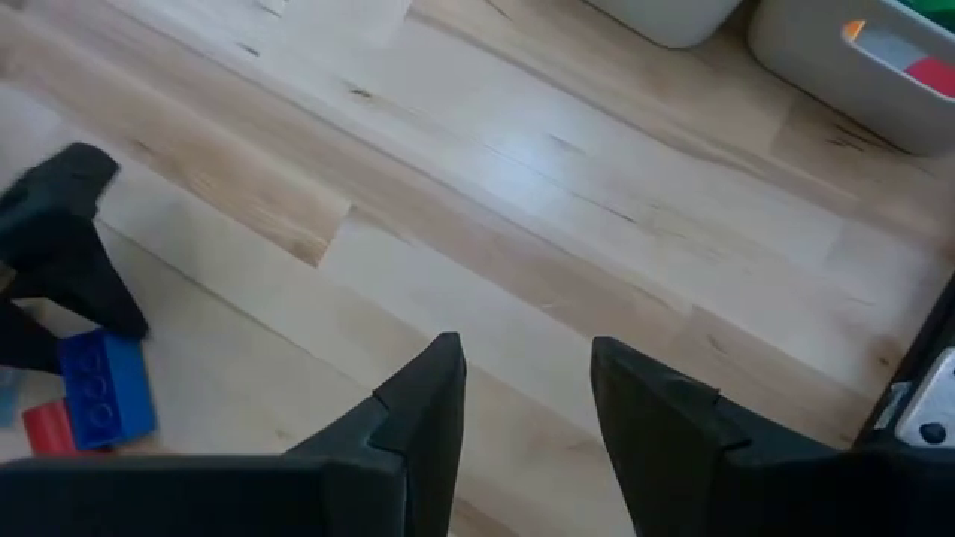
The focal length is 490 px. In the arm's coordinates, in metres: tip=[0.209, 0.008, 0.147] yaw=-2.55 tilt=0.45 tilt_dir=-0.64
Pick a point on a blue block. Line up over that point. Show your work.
Blue block: at (100, 357)
Where the gripper would land: (548, 322)
Error right in the image ≈ -0.253 m
Error up in the image ≈ -0.020 m
Image right, in the arm's axes = (cos(yaw), sin(yaw)) = (cos(-2.55), sin(-2.55)) = (-0.830, -0.558)
Image up, in the arm's axes = (-sin(yaw), cos(yaw)) = (0.558, -0.830)
Move = error right × image right + error up × image up = -0.253 × (-0.830, -0.558) + (-0.020) × (0.558, -0.830) = (0.199, 0.158) m
Target = tip + move = (0.209, 0.008) + (0.199, 0.158) = (0.408, 0.166) m
Length of the move = √(0.199² + 0.158²) = 0.254 m
Lined up before moving (within 0.02 m)? 0.254 ≥ 0.02, so no
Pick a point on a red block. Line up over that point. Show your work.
Red block: at (45, 418)
Where the gripper would land: (548, 322)
Error right in the image ≈ -0.281 m
Error up in the image ≈ -0.054 m
Image right, in the arm's axes = (cos(yaw), sin(yaw)) = (cos(-2.55), sin(-2.55)) = (-0.830, -0.558)
Image up, in the arm's axes = (-sin(yaw), cos(yaw)) = (0.558, -0.830)
Move = error right × image right + error up × image up = -0.281 × (-0.830, -0.558) + (-0.054) × (0.558, -0.830) = (0.203, 0.202) m
Target = tip + move = (0.209, 0.008) + (0.203, 0.202) = (0.412, 0.210) m
Length of the move = √(0.203² + 0.202²) = 0.286 m
Lined up before moving (within 0.02 m)? 0.286 ≥ 0.02, so no
